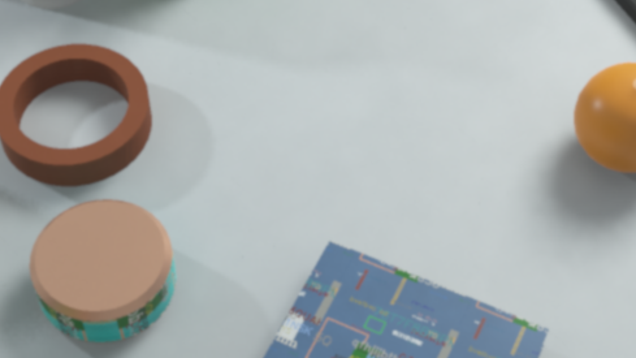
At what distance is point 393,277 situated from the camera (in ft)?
2.484

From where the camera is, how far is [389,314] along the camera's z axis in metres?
0.743

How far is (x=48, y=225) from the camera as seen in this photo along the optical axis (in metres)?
0.759

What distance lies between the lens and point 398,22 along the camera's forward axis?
903 mm

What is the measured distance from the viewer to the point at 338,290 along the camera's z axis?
0.752 metres

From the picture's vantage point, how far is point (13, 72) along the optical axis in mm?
842

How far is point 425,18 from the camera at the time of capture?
90.5cm

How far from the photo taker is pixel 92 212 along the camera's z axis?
0.764 metres

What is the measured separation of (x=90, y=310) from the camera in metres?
0.725
